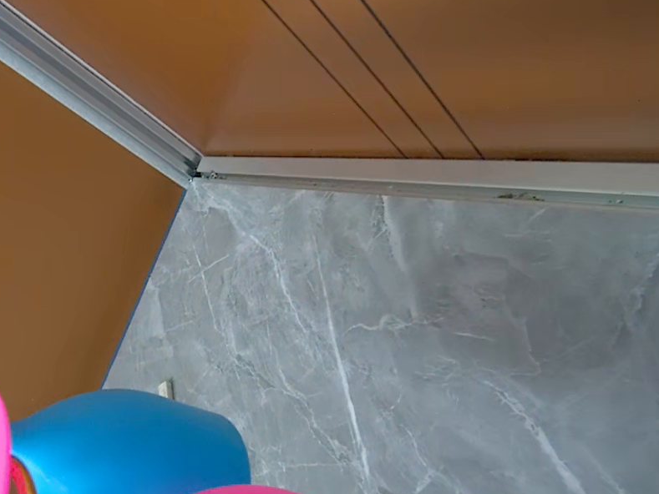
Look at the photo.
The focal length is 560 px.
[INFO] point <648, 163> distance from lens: 46cm
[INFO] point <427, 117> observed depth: 51cm
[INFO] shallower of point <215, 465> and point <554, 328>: Point <215, 465>
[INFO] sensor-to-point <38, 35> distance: 61cm
